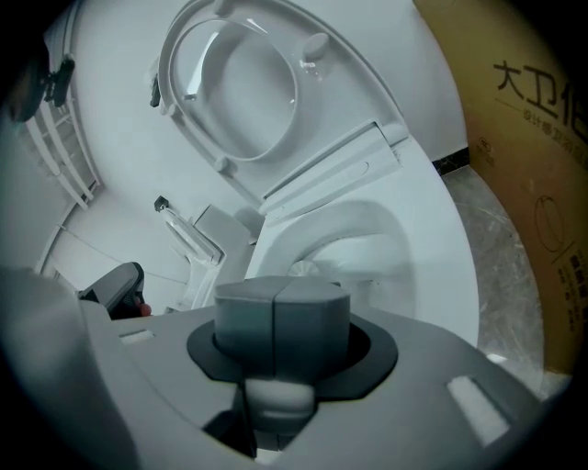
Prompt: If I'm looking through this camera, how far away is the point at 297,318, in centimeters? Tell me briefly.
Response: The camera sees the point at 297,318 at a depth of 5.2 cm.

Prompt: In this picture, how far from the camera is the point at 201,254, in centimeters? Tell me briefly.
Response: Looking through the camera, the point at 201,254 is about 67.4 cm away.

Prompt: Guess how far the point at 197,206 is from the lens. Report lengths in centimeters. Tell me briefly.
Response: Measured from the camera, the point at 197,206 is 102.6 cm away.

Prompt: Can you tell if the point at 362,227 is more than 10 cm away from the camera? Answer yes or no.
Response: Yes.

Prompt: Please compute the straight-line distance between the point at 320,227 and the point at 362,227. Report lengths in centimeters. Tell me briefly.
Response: The estimated distance from the point at 362,227 to the point at 320,227 is 8.2 cm.

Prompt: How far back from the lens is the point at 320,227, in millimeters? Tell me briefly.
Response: The depth of the point at 320,227 is 279 mm.

